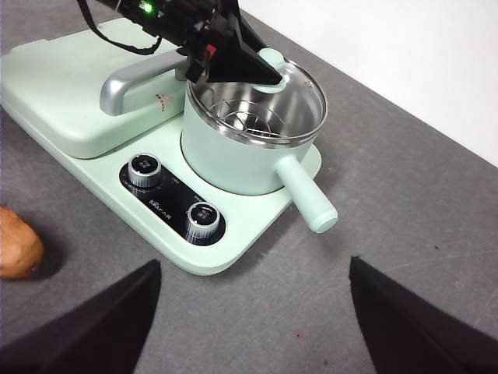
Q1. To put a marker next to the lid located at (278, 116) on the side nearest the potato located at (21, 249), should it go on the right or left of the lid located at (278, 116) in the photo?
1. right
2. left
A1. 2.

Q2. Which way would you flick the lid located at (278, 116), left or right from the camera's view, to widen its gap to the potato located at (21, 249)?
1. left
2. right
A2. 2.

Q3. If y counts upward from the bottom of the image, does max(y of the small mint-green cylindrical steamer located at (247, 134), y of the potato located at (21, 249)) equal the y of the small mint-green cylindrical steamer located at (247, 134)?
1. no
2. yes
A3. 2.

